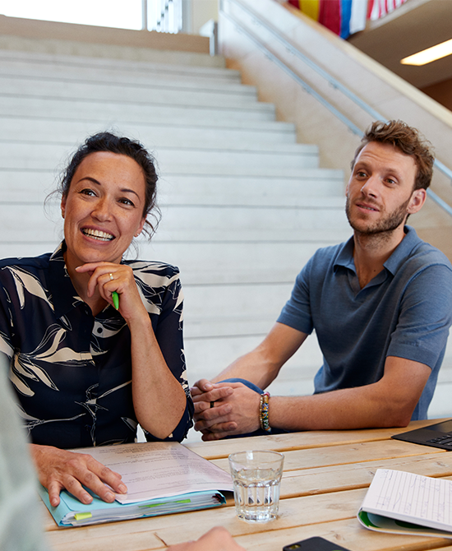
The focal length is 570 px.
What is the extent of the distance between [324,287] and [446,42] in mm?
4019

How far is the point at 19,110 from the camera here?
3641mm

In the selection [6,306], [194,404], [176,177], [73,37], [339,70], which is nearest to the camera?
[6,306]

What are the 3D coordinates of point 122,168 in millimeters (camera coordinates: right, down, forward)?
(-225, -232, 1232)

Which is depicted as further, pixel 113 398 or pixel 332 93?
pixel 332 93

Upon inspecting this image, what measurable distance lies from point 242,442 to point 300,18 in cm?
428

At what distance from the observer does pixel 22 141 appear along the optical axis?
3.21 m

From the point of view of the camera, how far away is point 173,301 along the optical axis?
126 cm

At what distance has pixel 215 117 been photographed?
4.29 m

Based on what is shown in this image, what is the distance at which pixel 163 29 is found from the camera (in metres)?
8.29

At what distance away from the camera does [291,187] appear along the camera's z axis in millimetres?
3600

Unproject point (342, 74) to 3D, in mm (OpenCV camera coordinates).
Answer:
(811, -1402, 3979)

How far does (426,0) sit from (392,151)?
3.23m

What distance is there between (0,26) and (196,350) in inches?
170

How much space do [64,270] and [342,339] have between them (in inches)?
31.0

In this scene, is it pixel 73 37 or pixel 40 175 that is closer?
pixel 40 175

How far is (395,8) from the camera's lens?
174 inches

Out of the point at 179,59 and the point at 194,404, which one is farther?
the point at 179,59

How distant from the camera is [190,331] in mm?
2320

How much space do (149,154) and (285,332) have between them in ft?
2.27

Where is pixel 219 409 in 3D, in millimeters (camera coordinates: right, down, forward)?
(-14, 310, 1314)

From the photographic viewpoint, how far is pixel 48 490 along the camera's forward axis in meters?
0.80

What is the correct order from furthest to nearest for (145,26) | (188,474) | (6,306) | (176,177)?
1. (145,26)
2. (176,177)
3. (6,306)
4. (188,474)
